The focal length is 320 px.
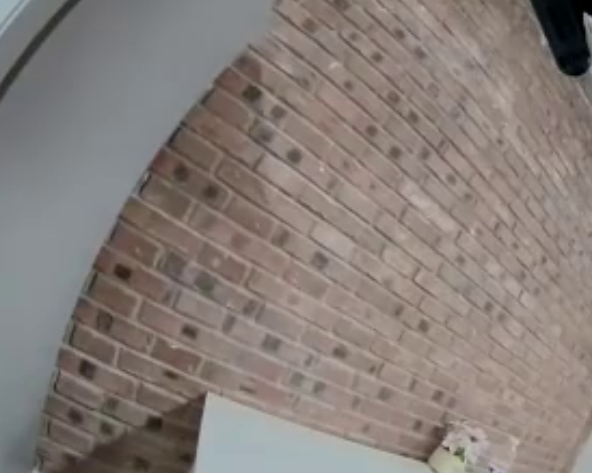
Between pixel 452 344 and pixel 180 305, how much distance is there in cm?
75.8

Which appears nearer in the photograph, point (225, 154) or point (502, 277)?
point (225, 154)

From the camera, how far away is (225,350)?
0.766 m

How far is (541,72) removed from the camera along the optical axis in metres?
1.005

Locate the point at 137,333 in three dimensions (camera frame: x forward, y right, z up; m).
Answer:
(0.737, -0.360, -0.192)

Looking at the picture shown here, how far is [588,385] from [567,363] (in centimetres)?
32.0

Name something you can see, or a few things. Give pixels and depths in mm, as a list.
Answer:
- brick wall (374, 219): 848 mm

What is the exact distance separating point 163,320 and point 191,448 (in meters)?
0.315

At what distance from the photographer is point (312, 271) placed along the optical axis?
0.812 m

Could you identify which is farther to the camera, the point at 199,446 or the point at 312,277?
the point at 312,277

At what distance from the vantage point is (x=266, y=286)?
0.791m

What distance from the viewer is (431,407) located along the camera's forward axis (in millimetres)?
855

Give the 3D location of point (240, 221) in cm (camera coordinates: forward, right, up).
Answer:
(78.7, -12.1, 3.4)

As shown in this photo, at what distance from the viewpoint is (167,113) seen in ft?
2.045

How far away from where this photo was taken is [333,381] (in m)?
0.805

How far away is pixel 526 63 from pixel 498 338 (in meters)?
1.027

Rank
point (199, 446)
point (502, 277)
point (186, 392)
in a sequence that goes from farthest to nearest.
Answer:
point (502, 277) > point (186, 392) > point (199, 446)

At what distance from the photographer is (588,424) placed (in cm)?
105.6
